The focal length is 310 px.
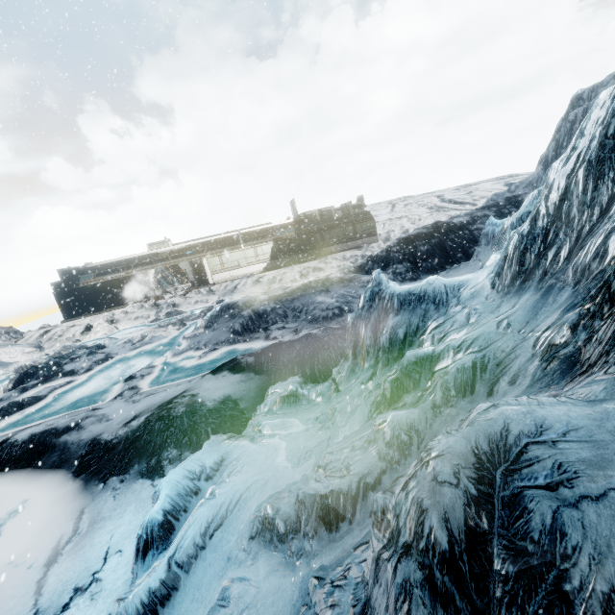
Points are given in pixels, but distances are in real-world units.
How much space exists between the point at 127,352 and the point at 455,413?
1852 cm

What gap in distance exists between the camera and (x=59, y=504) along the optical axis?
6895 millimetres

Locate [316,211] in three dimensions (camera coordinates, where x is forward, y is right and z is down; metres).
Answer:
(33.59, 1.00, -10.45)

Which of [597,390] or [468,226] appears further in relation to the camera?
[468,226]

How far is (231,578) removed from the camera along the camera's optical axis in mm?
3900

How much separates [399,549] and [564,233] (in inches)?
133

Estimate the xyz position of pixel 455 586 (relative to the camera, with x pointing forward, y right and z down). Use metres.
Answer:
(1.40, 0.67, 1.27)

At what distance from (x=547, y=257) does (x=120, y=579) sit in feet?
24.0

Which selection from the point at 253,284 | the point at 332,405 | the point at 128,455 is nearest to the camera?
the point at 332,405

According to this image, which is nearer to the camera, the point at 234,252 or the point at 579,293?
the point at 579,293

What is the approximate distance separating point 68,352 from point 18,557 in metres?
14.4

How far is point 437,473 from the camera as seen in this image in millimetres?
1596

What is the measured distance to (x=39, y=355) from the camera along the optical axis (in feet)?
71.9

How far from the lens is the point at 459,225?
2222 cm

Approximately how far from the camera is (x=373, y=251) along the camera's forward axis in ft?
98.5

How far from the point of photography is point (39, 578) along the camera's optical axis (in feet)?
17.0

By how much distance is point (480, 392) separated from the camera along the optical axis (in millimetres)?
3094

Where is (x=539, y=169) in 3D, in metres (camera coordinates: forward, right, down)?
(30.23, 22.82, -13.56)

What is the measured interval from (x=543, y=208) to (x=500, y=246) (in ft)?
10.1

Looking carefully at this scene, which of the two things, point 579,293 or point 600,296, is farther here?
point 579,293

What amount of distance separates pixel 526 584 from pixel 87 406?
1416 cm

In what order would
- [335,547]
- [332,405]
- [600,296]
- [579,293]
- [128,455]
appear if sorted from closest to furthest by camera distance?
[600,296]
[579,293]
[335,547]
[332,405]
[128,455]

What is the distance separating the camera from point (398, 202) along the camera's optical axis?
5731 cm
